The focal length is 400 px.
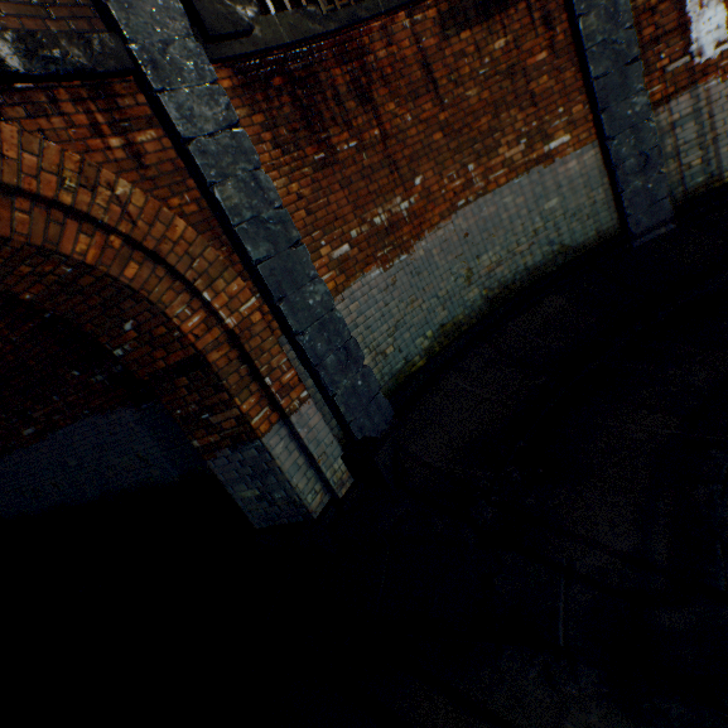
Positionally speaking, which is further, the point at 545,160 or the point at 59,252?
the point at 545,160

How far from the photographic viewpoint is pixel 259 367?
3764 millimetres

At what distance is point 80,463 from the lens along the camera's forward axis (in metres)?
6.19

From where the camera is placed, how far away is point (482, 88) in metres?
5.49

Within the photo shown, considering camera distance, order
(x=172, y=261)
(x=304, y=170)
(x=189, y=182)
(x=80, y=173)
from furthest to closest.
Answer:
(x=304, y=170) → (x=189, y=182) → (x=172, y=261) → (x=80, y=173)

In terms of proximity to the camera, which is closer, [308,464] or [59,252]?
[59,252]

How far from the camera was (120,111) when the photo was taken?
10.6 feet

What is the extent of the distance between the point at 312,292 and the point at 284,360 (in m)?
0.79

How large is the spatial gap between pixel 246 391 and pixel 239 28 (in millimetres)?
3432

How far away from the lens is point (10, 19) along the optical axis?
2.74 metres

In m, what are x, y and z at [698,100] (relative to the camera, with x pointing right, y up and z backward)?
(4.70, 3.71, -5.91)

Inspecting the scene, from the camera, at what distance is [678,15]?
556 centimetres

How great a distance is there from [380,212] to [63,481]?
6.70 meters

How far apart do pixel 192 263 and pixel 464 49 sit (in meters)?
4.64

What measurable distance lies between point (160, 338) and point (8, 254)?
117 cm

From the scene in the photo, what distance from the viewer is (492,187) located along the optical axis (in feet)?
19.1

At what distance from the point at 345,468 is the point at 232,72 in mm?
4208

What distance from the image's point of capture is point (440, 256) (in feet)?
18.5

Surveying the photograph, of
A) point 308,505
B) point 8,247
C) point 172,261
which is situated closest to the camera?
point 8,247

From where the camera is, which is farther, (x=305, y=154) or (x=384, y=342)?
(x=384, y=342)

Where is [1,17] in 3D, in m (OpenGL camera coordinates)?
(-2.49, 2.38, -2.70)

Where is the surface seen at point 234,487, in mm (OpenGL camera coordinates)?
(-1408, -1341, -4293)

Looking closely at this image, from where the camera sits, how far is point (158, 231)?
3185mm
